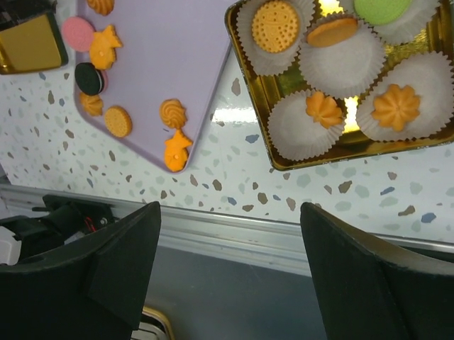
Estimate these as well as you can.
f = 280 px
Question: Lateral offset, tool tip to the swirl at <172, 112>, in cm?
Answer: 7.9 centimetres left

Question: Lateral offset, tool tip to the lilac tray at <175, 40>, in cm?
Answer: 6.9 centimetres left

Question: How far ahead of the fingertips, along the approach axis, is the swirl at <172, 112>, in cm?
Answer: 21.9 centimetres

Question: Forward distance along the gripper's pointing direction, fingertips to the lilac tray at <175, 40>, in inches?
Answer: 10.2 inches

